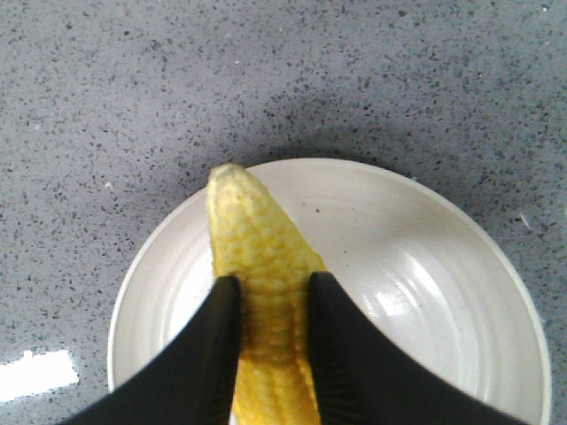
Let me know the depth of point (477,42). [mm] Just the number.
209
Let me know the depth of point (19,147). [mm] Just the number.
241
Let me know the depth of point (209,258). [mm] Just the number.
216
